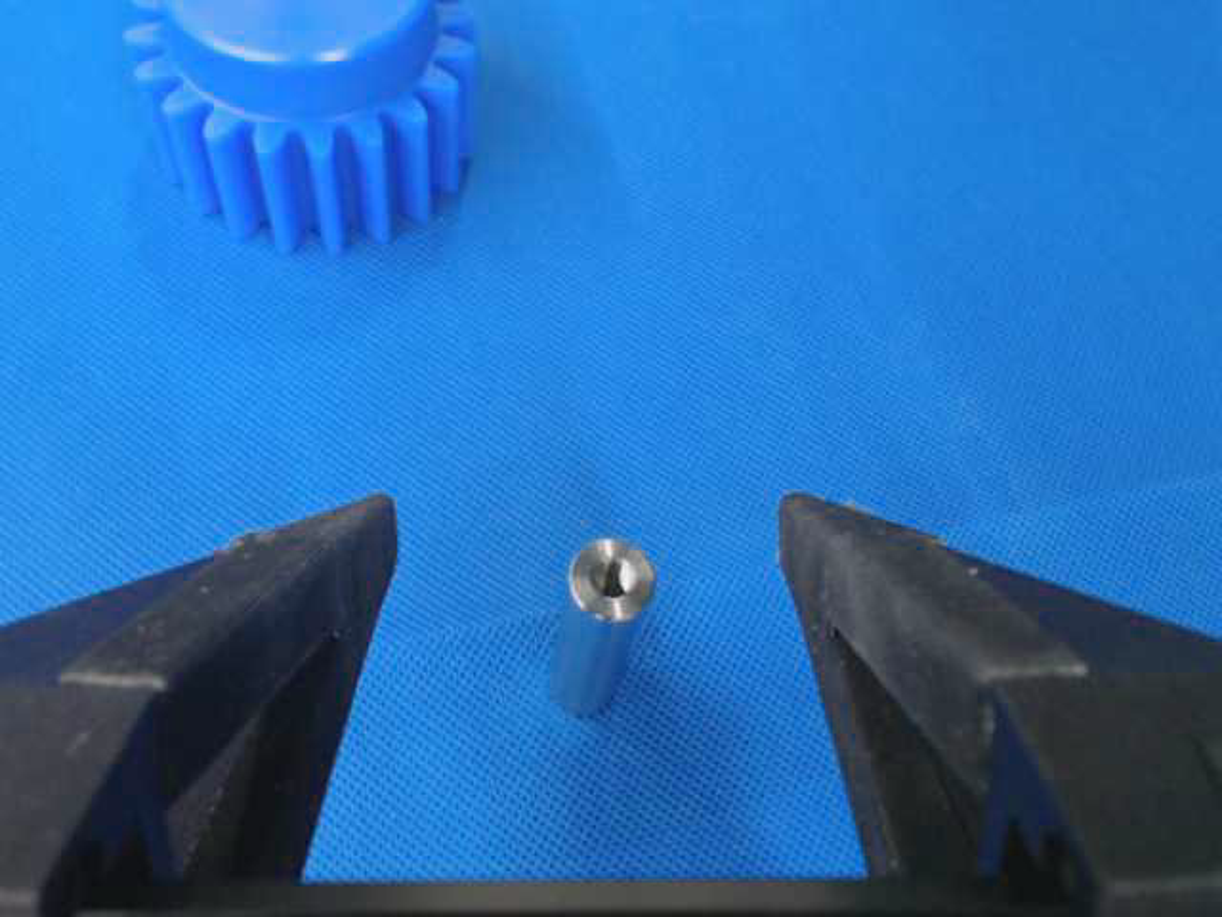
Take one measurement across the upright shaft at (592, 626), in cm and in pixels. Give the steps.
True size: about 1.1 cm
Edge pixels: (561, 620), (634, 635)
Size in pixels = sqrt((634 - 561)^2 + (635 - 620)^2) = 75 px
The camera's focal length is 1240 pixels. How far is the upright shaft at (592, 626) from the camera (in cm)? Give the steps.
Distance = focal length * true size / size in pixels = 1240 * 1.1 / 75 = 18.2 cm
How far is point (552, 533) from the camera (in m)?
0.230
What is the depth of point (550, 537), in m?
0.230
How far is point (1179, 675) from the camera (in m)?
0.089
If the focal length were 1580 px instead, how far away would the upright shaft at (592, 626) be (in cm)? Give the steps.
Distance = focal length * true size / size in pixels = 1580 * 1.1 / 75 = 23.2 cm
